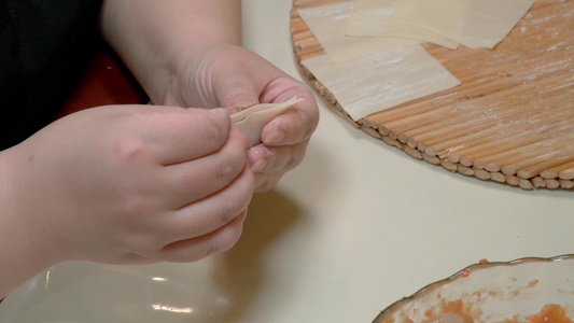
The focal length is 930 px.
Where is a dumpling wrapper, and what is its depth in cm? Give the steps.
Pixel: (381, 79)
Opposite edges: (319, 81), (456, 78)
Apparent size = √((456 - 319)² + (81 - 78)²) = 137 px
True size ≈ 9.5 cm
Depth = focal length · true size / apparent size = 930 · 9.5 / 137 = 64.5 cm
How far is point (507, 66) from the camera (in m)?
0.649
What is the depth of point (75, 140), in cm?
47.5
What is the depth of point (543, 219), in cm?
57.9
